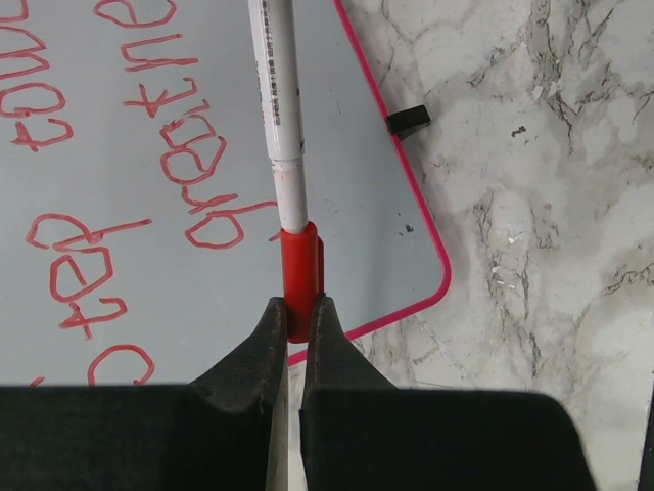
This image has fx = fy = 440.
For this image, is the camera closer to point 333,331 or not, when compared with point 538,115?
Yes.
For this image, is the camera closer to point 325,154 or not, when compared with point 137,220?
No.
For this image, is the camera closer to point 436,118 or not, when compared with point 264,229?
No.
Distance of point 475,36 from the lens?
Approx. 30.2 cm.
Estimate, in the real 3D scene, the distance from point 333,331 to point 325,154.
Approx. 20.3 cm.
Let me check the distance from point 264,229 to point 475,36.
Approx. 19.6 cm.
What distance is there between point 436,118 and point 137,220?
Approx. 21.5 cm.
